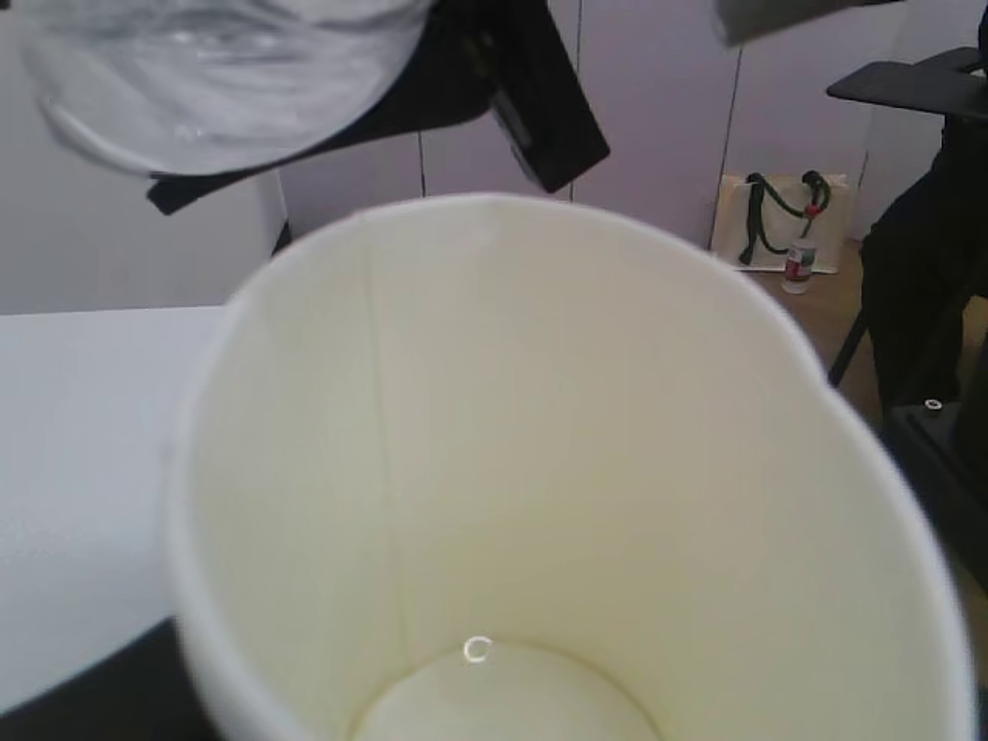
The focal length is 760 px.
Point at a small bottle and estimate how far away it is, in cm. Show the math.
Location: (800, 258)
Edges: (794, 294), (804, 239)
Size in the image = √((804 - 794)² + (294 - 239)²) = 56 px
Physical size ≈ 14.4 cm
Depth = focal length × physical size / size in the image = 760 × 14.4 / 56 = 195.4 cm
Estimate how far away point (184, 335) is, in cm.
45.2
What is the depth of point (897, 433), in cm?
33.7
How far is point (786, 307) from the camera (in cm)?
189.1
